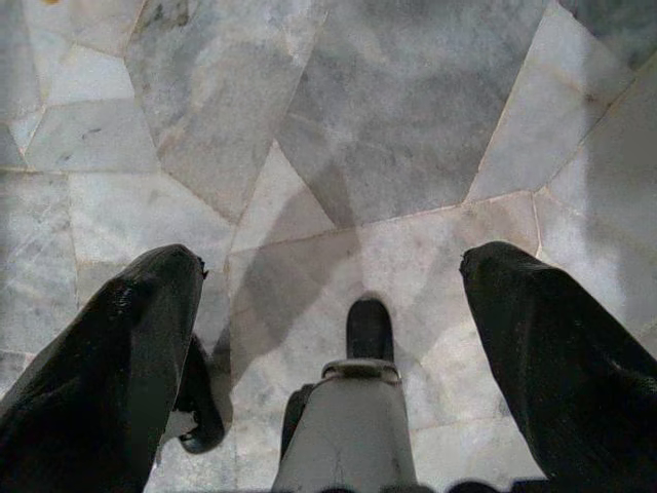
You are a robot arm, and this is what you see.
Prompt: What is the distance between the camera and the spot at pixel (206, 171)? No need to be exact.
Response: 0.70 m

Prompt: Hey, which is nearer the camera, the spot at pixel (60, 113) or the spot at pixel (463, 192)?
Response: the spot at pixel (463, 192)

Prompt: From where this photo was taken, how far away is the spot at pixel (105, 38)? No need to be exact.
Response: 0.74 m

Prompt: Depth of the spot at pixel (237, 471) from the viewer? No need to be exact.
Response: 0.67 m

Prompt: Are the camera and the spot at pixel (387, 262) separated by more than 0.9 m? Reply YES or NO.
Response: NO

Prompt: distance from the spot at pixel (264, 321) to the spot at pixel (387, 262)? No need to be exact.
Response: 0.22 m

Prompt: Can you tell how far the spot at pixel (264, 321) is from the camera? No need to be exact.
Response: 0.67 m

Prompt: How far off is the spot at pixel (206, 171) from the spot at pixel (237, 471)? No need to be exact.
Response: 0.49 m

